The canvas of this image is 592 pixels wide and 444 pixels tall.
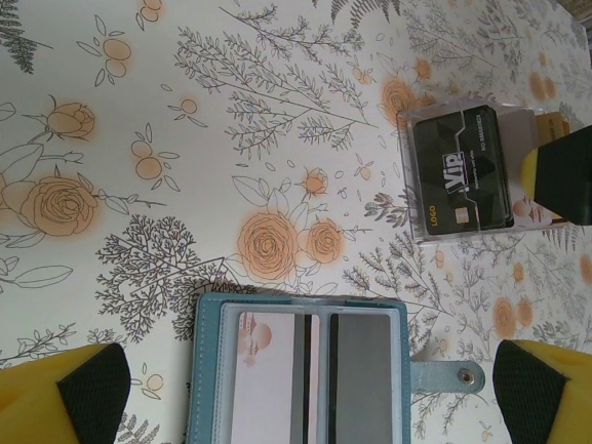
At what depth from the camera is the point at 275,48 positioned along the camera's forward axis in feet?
0.838

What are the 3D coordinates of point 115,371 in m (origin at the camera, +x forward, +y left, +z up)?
(0.090, 0.040, -0.033)

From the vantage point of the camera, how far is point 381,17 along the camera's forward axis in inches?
12.78

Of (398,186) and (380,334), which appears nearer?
(380,334)

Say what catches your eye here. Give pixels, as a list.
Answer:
- clear box (462, 171)

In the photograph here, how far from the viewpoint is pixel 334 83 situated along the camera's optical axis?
0.283 m

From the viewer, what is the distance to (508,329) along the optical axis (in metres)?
0.369

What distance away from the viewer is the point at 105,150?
188 millimetres

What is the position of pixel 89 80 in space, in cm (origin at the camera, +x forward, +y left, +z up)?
(18.8, 9.8, 6.7)

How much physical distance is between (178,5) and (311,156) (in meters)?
0.116

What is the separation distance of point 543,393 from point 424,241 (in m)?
0.247

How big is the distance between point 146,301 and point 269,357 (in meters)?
0.068

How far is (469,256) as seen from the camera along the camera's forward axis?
0.349 m

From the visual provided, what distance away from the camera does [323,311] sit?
236 millimetres

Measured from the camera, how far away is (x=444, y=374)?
0.275m

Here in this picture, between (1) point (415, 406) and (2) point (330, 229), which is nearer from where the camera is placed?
(2) point (330, 229)

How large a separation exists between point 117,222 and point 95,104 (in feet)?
0.187

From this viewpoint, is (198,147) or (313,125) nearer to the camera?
(198,147)
